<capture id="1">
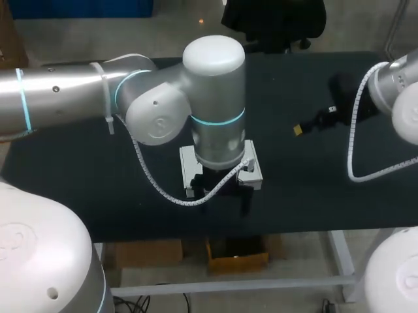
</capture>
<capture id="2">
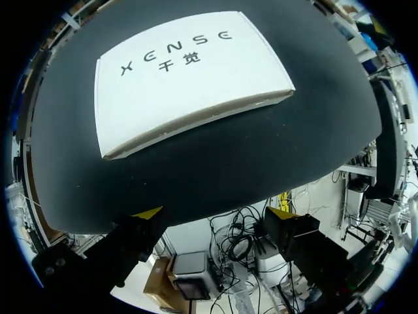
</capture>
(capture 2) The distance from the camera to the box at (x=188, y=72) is 9.5 cm.
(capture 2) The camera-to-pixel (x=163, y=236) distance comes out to 84.8 cm.
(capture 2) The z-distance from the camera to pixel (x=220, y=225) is 83.8 cm.
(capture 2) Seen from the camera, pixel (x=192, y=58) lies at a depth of 9.4 cm.
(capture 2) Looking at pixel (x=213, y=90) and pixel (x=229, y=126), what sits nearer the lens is pixel (x=213, y=90).
